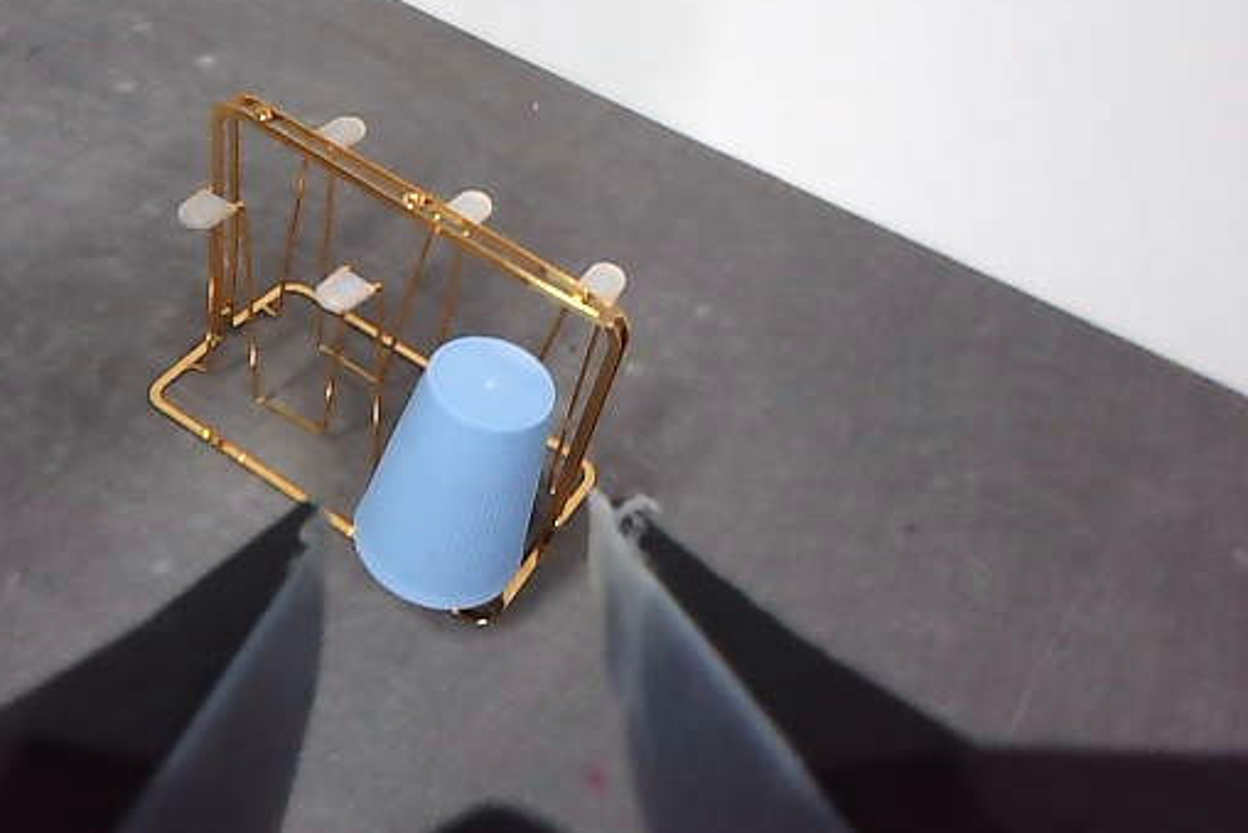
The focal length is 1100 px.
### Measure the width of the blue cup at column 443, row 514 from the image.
Around 2.6 inches

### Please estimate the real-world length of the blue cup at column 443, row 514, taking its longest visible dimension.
Around 5.0 inches

